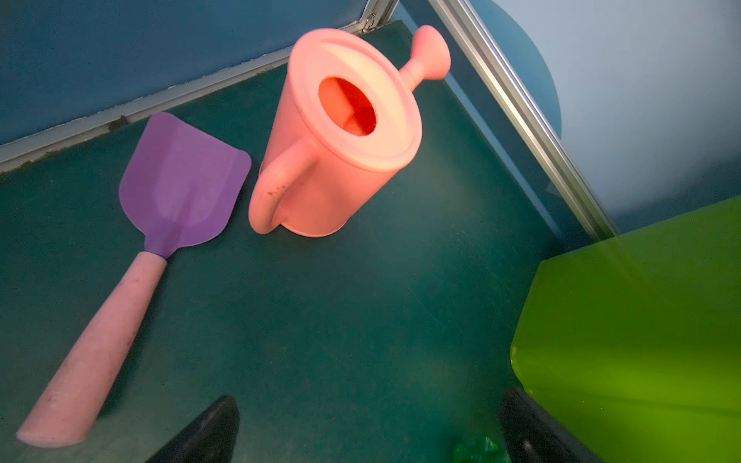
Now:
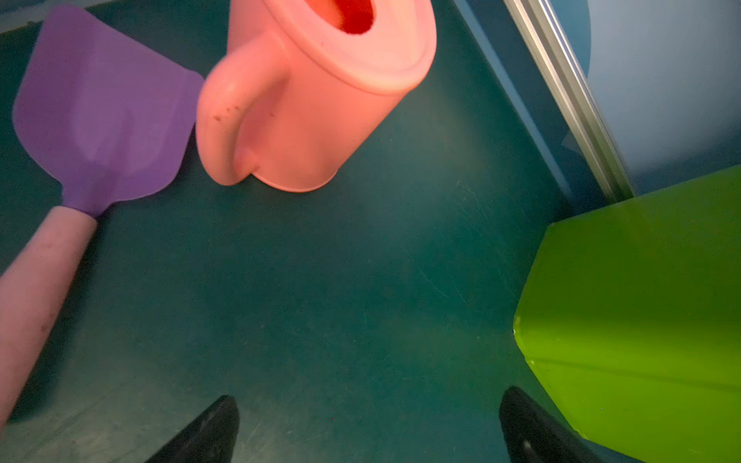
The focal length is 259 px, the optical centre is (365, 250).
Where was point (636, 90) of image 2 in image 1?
[603, 146]
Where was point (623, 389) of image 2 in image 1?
[614, 417]
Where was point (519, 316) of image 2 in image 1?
[515, 346]
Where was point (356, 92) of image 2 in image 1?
[363, 172]
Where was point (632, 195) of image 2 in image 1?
[613, 234]
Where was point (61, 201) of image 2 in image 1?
[144, 248]
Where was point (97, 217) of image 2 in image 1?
[167, 258]
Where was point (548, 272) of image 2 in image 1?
[541, 305]
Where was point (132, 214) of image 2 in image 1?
[191, 256]
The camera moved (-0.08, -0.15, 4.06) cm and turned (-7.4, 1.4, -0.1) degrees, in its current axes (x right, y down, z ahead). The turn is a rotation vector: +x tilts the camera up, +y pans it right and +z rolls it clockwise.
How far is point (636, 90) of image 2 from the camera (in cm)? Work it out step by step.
Match in image 1: (603, 146)
Lens distortion: small, but non-square pixels can throw off triangulation
Depth ≈ 32.9 cm
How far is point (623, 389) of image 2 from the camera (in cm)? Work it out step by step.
Match in image 1: (614, 417)
Lens distortion: small, but non-square pixels can throw off triangulation
Depth ≈ 25.3 cm
